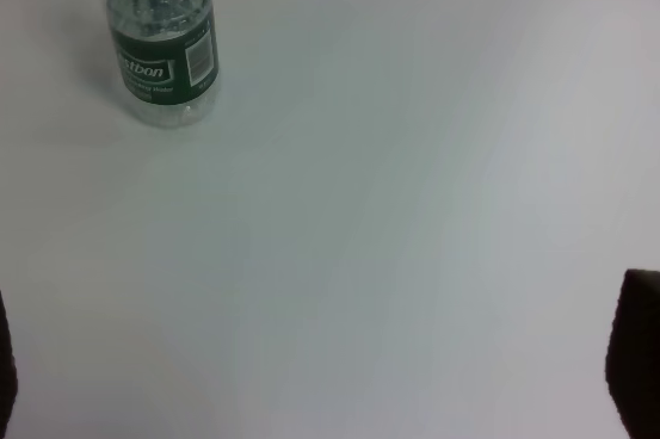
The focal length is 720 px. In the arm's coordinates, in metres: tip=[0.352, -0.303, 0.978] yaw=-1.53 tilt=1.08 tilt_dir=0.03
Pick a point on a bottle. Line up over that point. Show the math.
Bottle: at (160, 33)
Where the gripper would land: below the picture
Error right in the picture ≈ -0.072 m
Error up in the picture ≈ 0.243 m
Picture right, in the arm's axes = (cos(yaw), sin(yaw)) = (cos(-1.53), sin(-1.53)) = (0.041, -0.999)
Picture up, in the arm's axes = (-sin(yaw), cos(yaw)) = (0.999, 0.041)
Move = error right × picture right + error up × picture up = -0.072 × (0.041, -0.999) + 0.243 × (0.999, 0.041) = (0.240, 0.082) m
Goal = tip + move = (0.352, -0.303) + (0.240, 0.082) = (0.592, -0.221) m
Length of the move = √(0.240² + 0.082²) = 0.254 m
Lined up before moving (within 0.02 m)? 0.254 ≥ 0.02, so no
